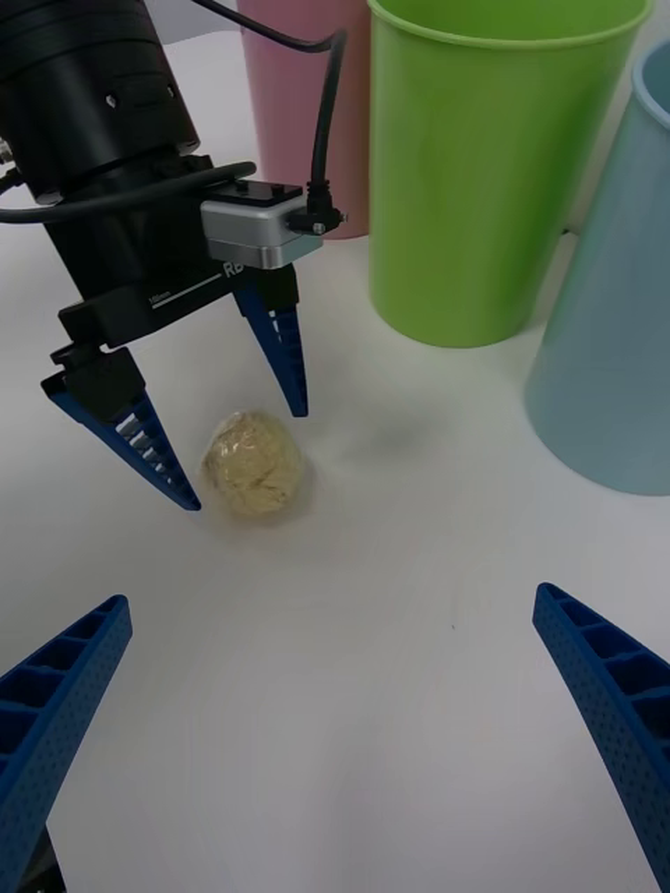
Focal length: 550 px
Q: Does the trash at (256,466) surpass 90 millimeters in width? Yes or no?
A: no
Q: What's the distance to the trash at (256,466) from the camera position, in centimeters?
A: approx. 33.6 centimeters
